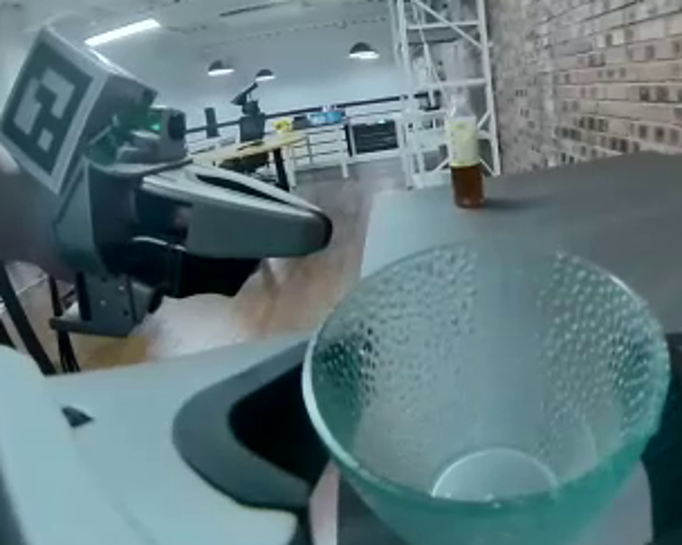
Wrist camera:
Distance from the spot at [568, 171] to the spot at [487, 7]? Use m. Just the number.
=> 1.83
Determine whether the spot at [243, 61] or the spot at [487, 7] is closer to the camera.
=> spot at [487, 7]
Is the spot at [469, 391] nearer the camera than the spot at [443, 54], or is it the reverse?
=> spot at [469, 391]
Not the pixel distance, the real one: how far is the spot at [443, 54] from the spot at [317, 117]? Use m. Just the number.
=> 1.87
